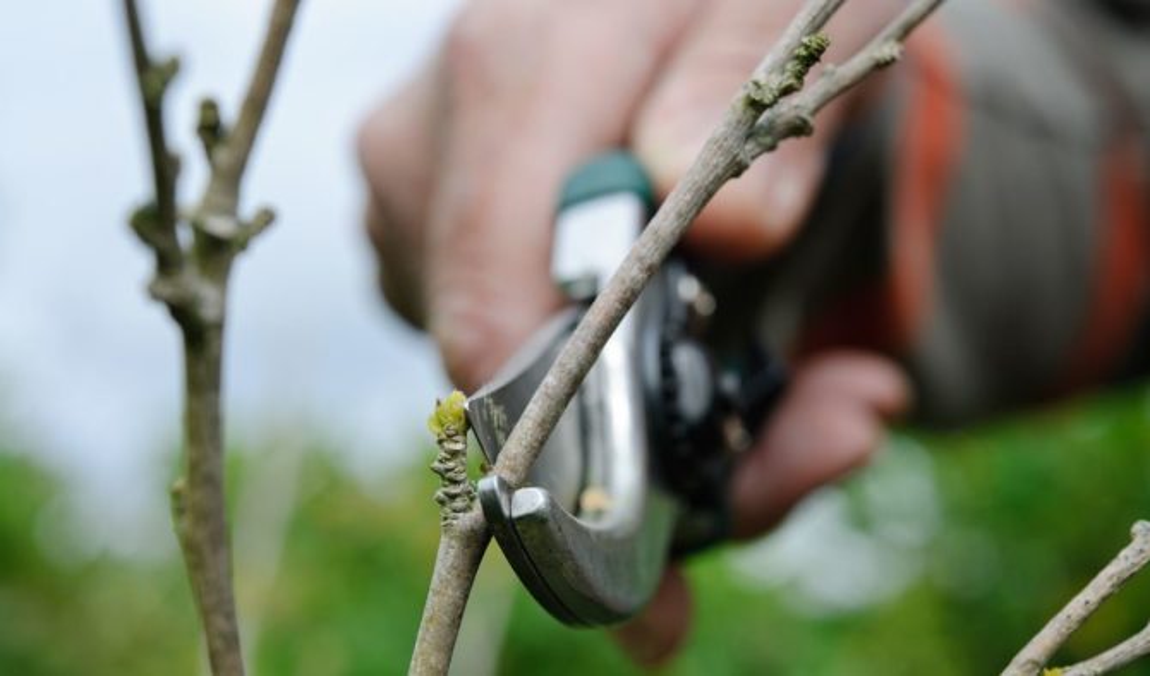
Prompt: The pruning shears — how wide is it in reality in centimeters?
Response: 5.9cm.

